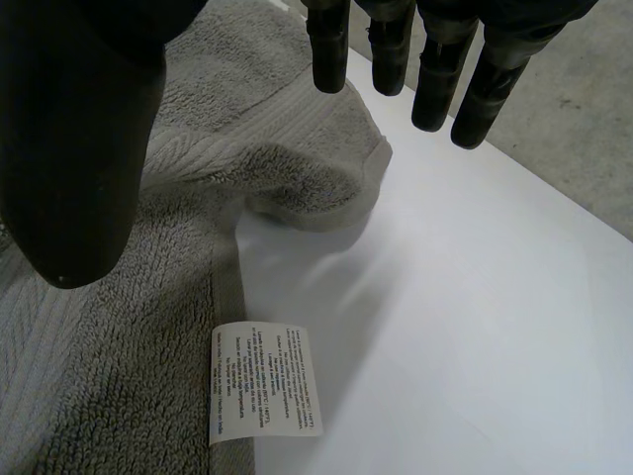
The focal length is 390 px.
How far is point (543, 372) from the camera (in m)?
0.254
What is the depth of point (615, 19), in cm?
51.2
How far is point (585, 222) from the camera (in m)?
0.559
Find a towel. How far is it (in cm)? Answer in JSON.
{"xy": [104, 360], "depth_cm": 13.7}
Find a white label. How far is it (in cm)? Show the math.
Position in the image: (249, 353)
Endpoints: (257, 322), (266, 435)
Apparent size = √((266 - 257)² + (435 - 322)²) = 113 px
True size ≈ 4.5 cm
Depth = focal length · true size / apparent size = 390 · 4.5 / 113 = 15.5 cm
